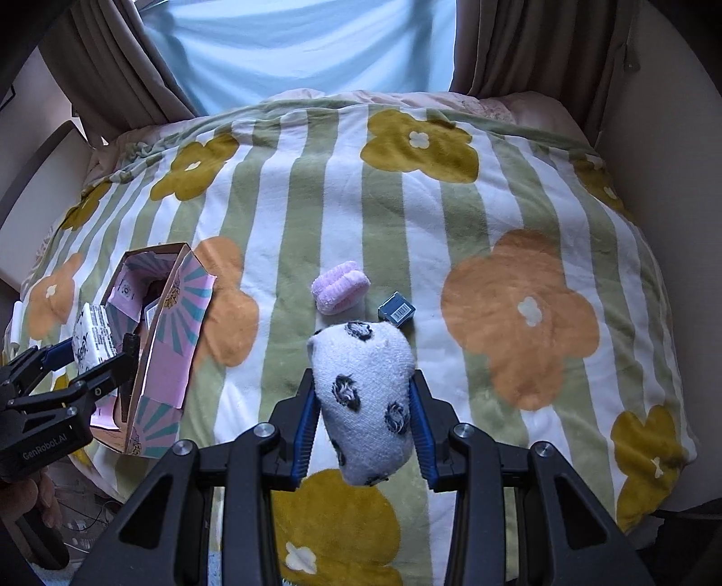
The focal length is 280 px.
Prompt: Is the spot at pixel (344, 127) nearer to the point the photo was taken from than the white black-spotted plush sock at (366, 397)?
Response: no

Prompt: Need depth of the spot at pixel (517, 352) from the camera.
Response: 34.0 cm

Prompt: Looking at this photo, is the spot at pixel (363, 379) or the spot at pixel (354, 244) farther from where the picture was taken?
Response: the spot at pixel (354, 244)

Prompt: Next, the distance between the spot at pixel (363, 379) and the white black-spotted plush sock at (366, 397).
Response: 0.7 cm

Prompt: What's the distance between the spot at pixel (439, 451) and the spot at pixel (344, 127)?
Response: 66.8 cm

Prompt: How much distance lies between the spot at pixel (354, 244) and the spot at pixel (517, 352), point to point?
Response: 29.9 cm

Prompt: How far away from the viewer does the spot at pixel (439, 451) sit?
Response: 7.0 cm

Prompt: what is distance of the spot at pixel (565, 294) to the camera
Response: 36.2 cm

